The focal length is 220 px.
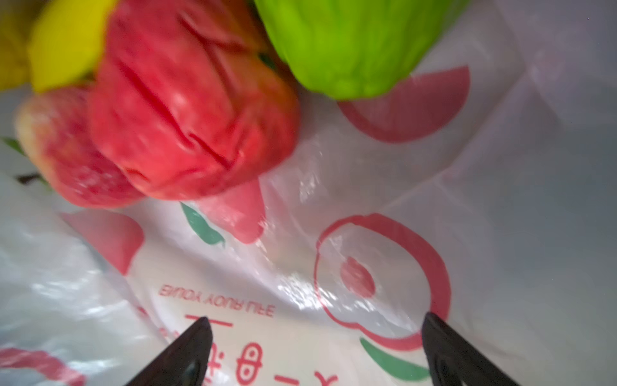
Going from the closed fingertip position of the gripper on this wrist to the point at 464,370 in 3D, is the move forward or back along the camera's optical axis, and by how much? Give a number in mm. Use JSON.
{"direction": "back", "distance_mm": 27}

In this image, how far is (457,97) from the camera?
0.312 ft

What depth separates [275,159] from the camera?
0.309ft

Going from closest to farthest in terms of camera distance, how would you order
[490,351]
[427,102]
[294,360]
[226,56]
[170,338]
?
[226,56], [427,102], [490,351], [294,360], [170,338]

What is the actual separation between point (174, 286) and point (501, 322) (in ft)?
0.670

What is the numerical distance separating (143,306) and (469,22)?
262mm

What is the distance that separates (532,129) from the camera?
0.300ft

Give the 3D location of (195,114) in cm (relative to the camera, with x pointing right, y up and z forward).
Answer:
(-3.6, 2.4, 6.8)

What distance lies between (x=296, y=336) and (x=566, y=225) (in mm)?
154

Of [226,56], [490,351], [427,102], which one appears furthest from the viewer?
[490,351]

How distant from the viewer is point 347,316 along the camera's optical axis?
0.444 feet

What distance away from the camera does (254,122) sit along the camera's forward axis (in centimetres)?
7.6

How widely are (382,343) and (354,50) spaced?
146 millimetres

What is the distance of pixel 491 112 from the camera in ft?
0.307

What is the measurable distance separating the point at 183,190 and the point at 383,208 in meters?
0.093

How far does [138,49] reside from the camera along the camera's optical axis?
0.066 m

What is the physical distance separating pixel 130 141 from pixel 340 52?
73 mm

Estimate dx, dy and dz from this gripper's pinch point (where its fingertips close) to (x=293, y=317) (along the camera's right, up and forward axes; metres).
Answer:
(-0.012, -0.024, 0.050)

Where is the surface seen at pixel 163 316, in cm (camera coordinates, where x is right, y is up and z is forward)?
(-10.9, -8.2, 16.1)

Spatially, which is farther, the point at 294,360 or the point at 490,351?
the point at 294,360

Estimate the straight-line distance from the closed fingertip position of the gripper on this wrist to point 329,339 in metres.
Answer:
0.060

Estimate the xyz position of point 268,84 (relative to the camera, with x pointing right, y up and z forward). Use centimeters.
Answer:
(-1.5, 3.8, 7.8)

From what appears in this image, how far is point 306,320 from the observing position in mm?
144

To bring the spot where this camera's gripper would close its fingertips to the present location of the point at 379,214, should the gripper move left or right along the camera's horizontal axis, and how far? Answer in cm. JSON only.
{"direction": "right", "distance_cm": 3.6}

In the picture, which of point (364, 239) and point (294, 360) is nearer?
point (364, 239)

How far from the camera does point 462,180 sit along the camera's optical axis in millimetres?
102
